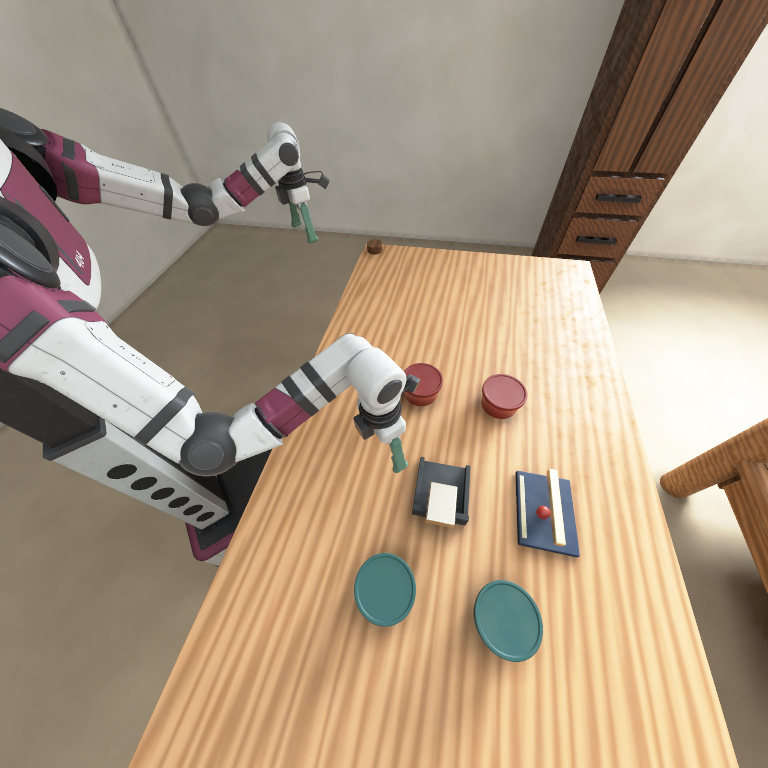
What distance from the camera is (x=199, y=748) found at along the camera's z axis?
47.1 centimetres

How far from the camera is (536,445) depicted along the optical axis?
0.739 meters

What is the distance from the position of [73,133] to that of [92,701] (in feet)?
8.955

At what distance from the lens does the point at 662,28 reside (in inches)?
45.84

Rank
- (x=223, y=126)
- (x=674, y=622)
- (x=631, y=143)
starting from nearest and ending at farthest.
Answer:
(x=674, y=622) → (x=631, y=143) → (x=223, y=126)

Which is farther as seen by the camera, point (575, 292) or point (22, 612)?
point (22, 612)

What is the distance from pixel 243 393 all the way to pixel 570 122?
252.1 centimetres

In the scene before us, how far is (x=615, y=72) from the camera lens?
136.6 cm

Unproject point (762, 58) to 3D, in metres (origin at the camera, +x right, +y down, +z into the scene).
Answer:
(1.888, -1.624, 1.581)

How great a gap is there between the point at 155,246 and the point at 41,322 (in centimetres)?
271.5

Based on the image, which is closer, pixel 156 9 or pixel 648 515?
pixel 648 515

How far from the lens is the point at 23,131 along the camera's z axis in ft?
1.704

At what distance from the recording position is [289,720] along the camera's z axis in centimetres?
48.5

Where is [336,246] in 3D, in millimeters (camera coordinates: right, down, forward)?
(-399, -1155, 2663)

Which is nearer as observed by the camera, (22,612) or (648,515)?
(648,515)

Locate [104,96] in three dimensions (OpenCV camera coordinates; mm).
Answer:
(-1714, -1763, 1944)

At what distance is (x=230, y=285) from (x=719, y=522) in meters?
3.053

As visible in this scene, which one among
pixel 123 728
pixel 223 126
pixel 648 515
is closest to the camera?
pixel 648 515

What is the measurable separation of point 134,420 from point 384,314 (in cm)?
76.9

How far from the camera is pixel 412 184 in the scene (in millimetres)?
2367

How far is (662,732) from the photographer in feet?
1.523

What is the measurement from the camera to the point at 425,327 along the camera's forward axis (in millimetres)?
987

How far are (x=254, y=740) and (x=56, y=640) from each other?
1.261 metres
